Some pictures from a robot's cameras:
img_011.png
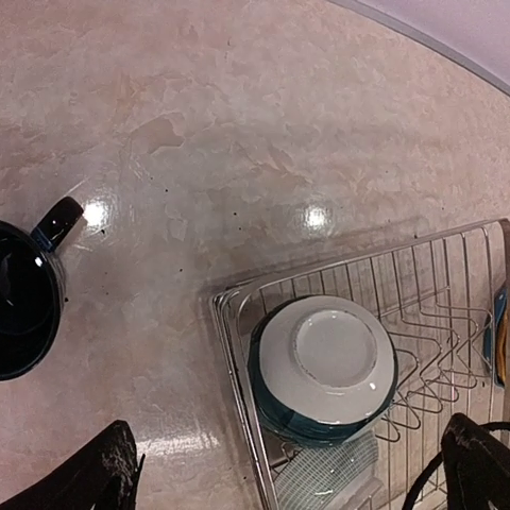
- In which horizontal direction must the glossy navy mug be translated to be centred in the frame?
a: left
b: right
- b
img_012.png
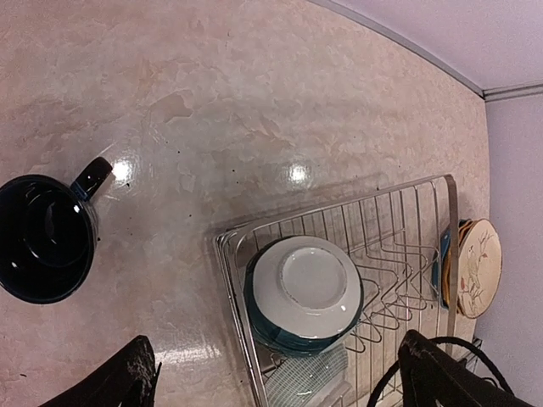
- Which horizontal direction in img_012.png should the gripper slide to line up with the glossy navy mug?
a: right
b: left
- b
